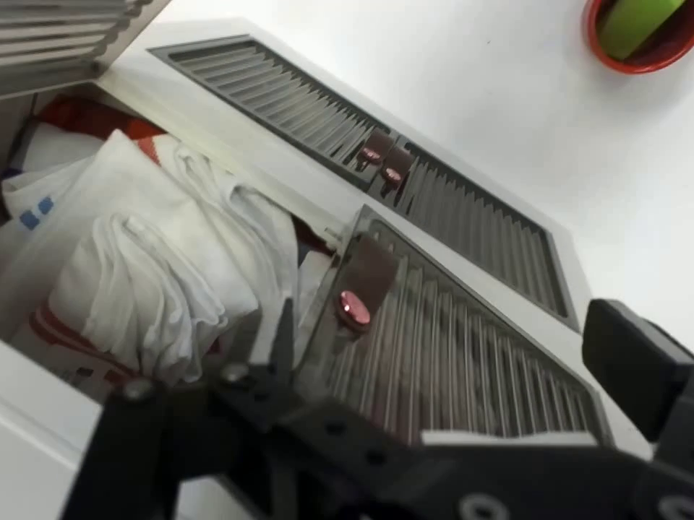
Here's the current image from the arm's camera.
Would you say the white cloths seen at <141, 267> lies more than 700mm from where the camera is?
No

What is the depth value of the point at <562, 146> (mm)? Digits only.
588

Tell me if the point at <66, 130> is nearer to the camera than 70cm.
Yes

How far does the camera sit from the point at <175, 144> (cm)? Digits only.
33.9

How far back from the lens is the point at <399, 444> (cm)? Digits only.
8.9

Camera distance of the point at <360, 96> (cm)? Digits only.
60.7

